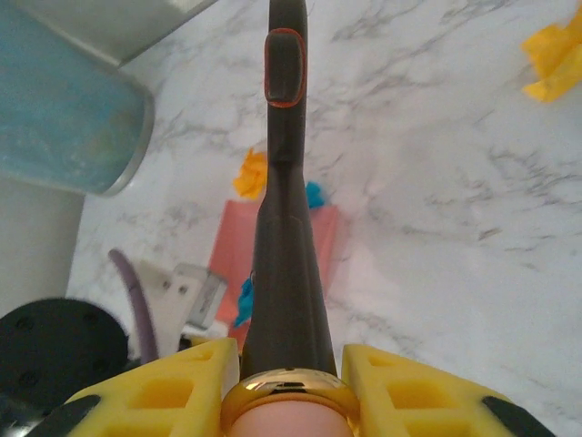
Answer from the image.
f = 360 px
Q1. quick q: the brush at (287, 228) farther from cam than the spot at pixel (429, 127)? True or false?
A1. false

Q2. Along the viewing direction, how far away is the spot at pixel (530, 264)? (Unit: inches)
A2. 9.1 in

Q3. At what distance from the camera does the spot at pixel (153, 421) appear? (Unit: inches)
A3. 2.3 in

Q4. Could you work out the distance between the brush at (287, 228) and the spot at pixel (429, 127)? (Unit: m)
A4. 0.227 m

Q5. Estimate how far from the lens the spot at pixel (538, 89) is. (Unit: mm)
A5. 235 mm

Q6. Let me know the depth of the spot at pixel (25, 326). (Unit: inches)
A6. 6.3 in

